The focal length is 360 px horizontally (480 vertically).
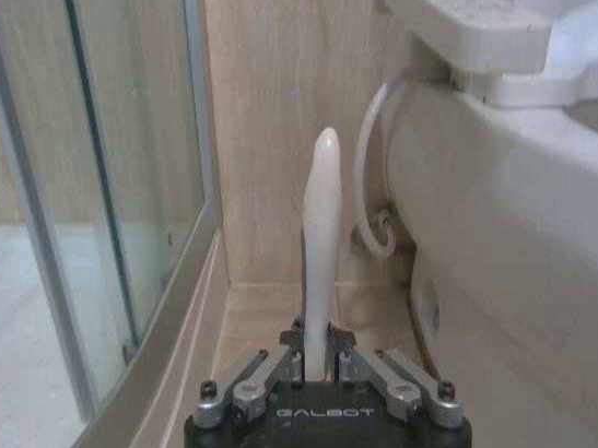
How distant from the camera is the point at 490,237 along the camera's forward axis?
344mm

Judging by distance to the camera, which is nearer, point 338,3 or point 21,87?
point 21,87

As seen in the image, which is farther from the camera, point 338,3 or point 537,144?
point 338,3

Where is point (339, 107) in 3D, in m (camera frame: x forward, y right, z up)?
(0.703, 0.078, 0.172)

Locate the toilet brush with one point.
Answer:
(321, 247)

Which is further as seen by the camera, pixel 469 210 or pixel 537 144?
pixel 469 210

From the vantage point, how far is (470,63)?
0.225 m

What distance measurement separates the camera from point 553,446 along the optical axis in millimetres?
339

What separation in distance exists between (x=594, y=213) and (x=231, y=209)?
24.46 inches

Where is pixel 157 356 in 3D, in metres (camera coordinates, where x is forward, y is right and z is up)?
(0.530, -0.213, -0.150)

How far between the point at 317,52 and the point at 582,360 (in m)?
0.553

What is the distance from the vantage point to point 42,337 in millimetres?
582

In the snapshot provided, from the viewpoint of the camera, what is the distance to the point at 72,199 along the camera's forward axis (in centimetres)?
38.2

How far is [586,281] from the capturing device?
0.845ft

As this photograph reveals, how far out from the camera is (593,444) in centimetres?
29.8

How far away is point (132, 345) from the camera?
468 mm

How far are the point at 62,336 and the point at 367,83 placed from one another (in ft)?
1.899

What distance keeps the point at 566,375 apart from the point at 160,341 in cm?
50.0
